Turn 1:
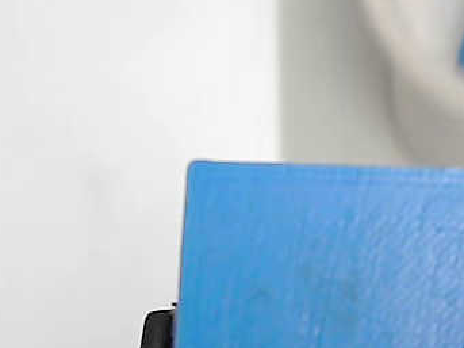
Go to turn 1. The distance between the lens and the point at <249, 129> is three hundred forty-three millimetres.
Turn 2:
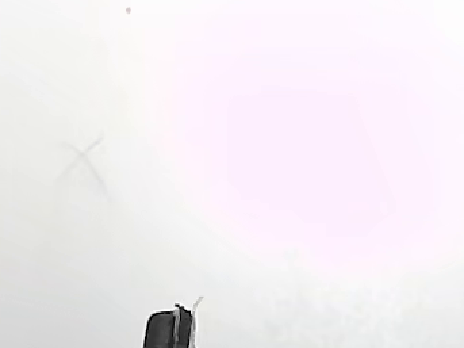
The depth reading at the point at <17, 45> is two hundred sixty-eight millimetres.
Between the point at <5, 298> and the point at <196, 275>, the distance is fifty-one millimetres.
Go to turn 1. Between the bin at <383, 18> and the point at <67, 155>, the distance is one hundred twenty-six millimetres.
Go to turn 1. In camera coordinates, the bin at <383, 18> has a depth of two hundred ninety-six millimetres.
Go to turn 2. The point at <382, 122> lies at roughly two hundred sixty-six millimetres from the camera.
